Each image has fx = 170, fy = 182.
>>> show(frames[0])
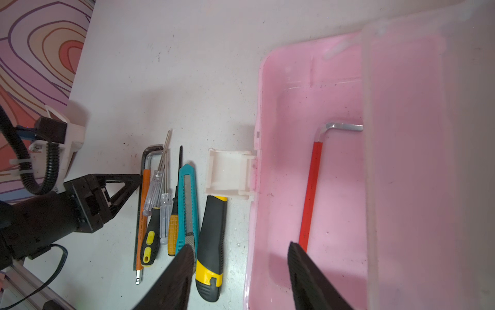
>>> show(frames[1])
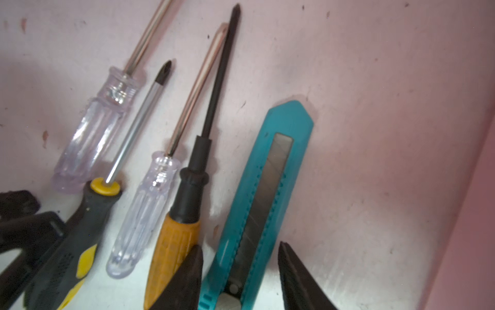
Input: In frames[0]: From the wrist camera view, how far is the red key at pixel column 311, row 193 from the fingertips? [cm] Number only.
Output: 15.2
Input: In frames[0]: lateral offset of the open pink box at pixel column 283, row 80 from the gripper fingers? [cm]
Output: right 6.6
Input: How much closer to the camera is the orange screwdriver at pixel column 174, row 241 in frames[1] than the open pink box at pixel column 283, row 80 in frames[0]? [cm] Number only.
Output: 14.6
